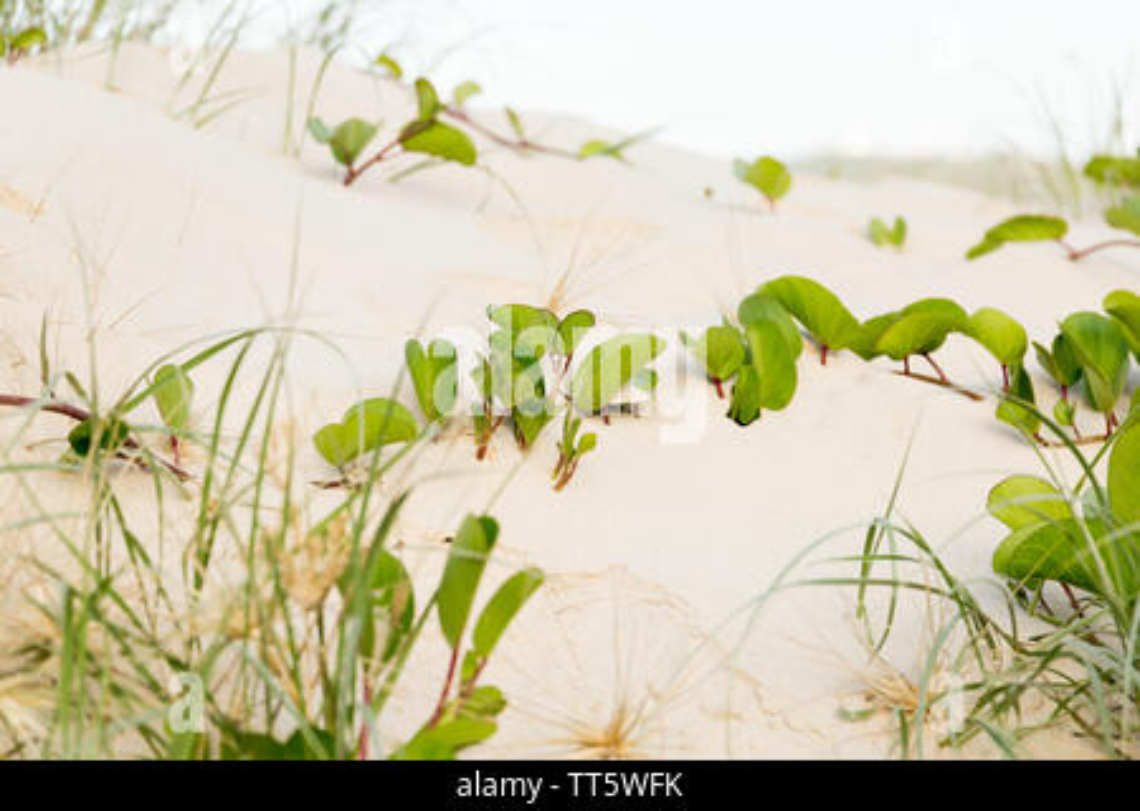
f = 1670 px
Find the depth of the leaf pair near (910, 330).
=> 118.2 centimetres
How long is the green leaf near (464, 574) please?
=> 6.5 centimetres
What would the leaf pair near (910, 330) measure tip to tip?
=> 8.4 centimetres
